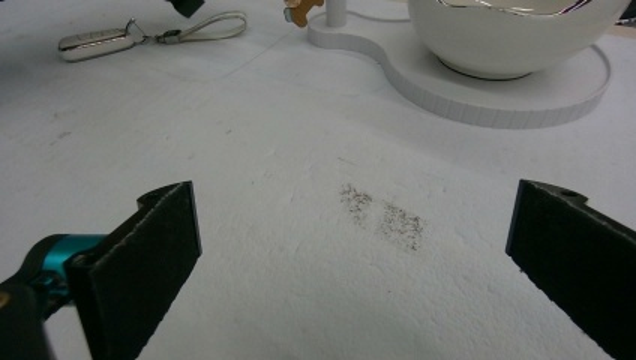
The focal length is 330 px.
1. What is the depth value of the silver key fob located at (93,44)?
322 mm
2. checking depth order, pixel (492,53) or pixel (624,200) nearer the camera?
pixel (624,200)
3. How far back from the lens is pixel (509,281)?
146 mm
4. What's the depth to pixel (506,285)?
145 mm
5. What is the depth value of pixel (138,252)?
66 mm
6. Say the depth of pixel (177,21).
384 mm
